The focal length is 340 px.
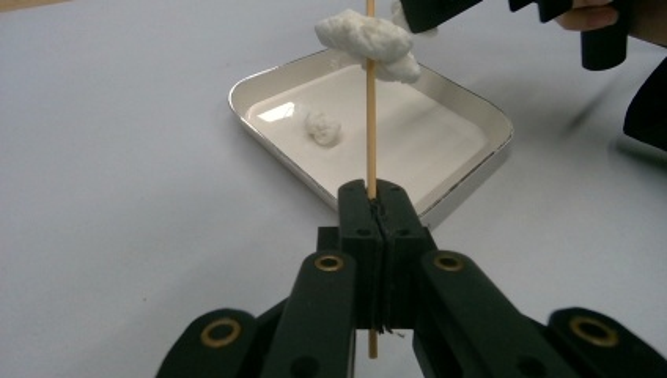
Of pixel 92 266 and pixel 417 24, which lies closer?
pixel 92 266

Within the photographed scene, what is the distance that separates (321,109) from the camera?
9.61 inches

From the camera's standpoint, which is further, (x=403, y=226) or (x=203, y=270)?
(x=203, y=270)

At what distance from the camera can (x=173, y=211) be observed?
177 millimetres

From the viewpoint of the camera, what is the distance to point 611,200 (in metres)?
0.22

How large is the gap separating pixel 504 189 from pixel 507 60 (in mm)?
188

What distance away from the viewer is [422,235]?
0.252 feet

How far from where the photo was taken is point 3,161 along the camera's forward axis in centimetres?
18.7

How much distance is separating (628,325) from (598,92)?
0.24m

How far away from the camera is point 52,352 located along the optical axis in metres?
0.13

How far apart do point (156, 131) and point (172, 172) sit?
39mm

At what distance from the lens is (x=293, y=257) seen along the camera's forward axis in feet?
0.55

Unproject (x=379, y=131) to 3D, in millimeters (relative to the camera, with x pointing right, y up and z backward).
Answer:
(32, 40, -235)

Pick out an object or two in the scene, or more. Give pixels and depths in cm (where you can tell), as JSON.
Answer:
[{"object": "thin wooden skewer", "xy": [370, 118]}, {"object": "white fluffy wad", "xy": [370, 38], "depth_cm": 10.4}, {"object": "tray floor", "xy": [441, 150], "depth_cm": 22.9}]

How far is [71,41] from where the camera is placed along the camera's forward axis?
0.898 feet

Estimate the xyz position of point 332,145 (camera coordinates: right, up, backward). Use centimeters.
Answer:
(-0.1, 2.8, -22.1)

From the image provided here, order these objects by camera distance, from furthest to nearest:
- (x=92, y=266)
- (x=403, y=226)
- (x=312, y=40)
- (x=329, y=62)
(x=312, y=40) > (x=329, y=62) > (x=92, y=266) > (x=403, y=226)

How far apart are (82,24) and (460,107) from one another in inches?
12.78
